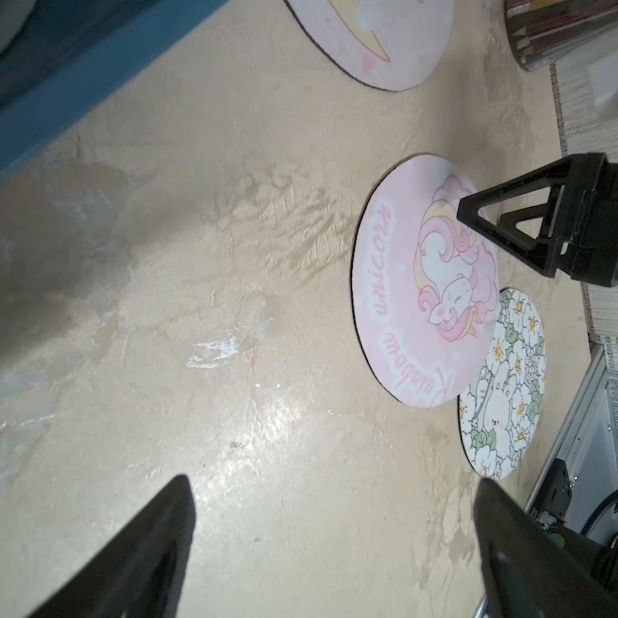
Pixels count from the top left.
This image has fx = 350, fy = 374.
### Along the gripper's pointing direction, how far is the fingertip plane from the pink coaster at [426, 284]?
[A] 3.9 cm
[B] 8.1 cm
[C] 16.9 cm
C

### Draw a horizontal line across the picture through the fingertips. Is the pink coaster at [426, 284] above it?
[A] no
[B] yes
B

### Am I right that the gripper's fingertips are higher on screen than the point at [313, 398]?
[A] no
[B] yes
A

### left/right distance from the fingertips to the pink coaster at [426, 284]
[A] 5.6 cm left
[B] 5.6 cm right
B

